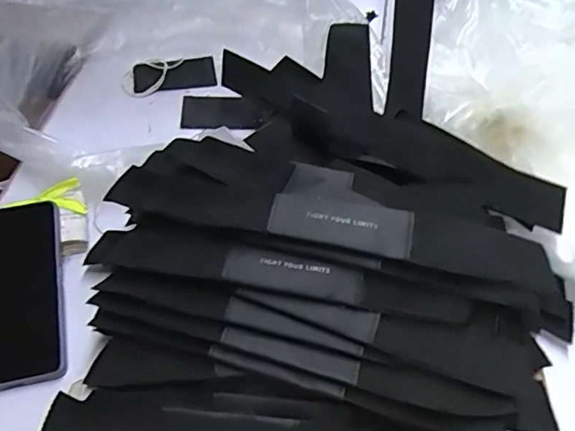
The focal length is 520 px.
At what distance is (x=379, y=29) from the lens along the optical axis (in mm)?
676

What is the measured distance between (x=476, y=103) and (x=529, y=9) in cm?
9.2

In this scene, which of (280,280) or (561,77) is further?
(561,77)

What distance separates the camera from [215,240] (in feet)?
1.281

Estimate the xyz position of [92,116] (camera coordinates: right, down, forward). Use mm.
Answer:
(-239, -121, 631)

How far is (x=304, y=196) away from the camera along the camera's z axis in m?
0.404

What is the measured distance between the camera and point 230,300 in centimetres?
39.3

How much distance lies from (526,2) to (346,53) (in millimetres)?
171

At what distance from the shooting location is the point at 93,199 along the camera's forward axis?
514 mm

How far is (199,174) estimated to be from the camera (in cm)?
43.6

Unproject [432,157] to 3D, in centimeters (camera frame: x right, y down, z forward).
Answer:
(13.8, -5.6, 50.7)

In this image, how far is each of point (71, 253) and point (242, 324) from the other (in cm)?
20.0

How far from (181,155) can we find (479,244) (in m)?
0.266

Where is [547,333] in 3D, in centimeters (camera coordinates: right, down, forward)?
(22.3, 10.1, 45.8)

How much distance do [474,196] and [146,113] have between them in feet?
1.260

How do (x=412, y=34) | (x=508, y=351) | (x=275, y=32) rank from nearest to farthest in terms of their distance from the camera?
(x=508, y=351), (x=412, y=34), (x=275, y=32)

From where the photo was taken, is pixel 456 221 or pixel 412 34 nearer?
pixel 456 221

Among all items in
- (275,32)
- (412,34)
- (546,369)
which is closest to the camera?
(546,369)

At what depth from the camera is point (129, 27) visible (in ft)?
2.004

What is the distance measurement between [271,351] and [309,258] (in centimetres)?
7.4

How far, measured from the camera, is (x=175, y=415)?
0.389 metres

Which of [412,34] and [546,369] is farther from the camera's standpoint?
[412,34]

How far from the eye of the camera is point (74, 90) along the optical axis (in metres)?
0.639
